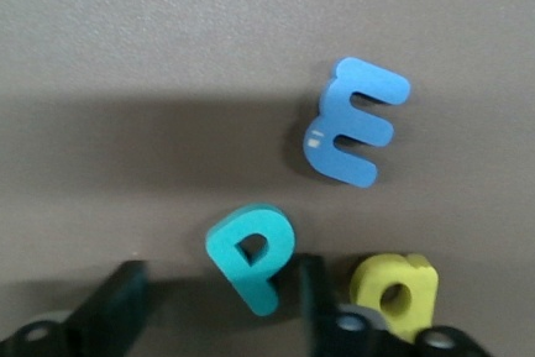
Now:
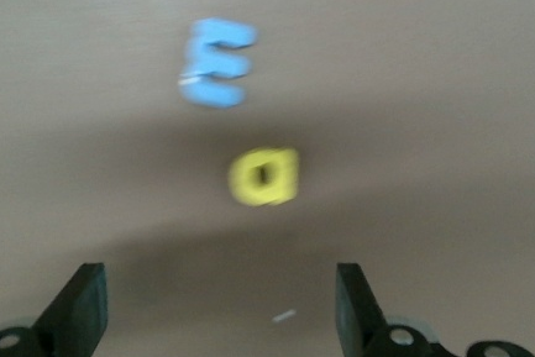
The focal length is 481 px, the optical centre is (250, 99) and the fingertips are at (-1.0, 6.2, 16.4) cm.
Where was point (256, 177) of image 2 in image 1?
[391, 299]
